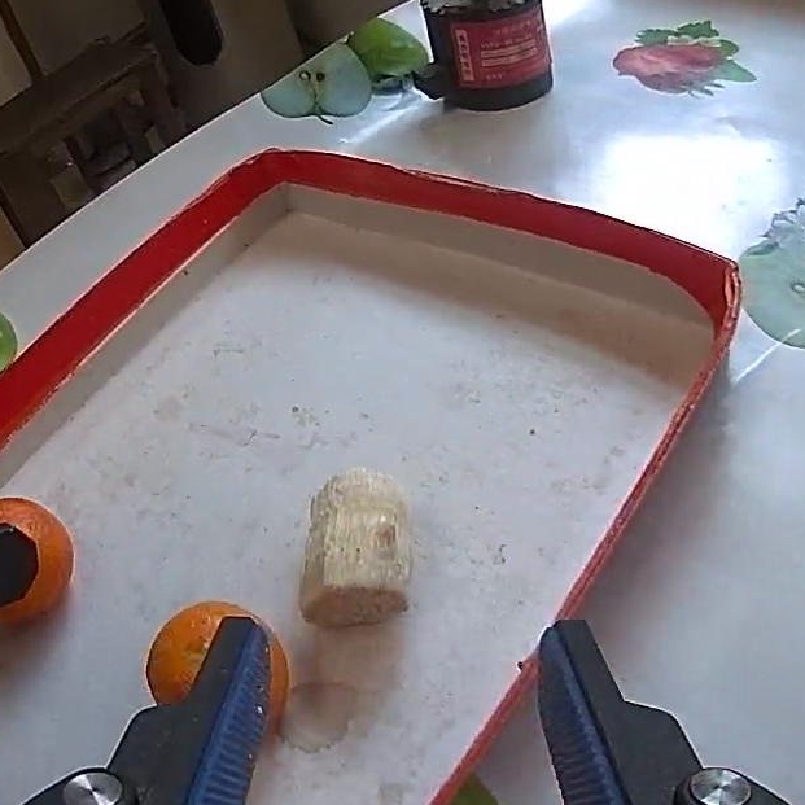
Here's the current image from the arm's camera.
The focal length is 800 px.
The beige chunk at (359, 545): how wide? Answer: Around 0.026 m
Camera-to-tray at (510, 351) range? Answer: Around 0.254 m
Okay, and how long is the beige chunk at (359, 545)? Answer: Around 0.040 m
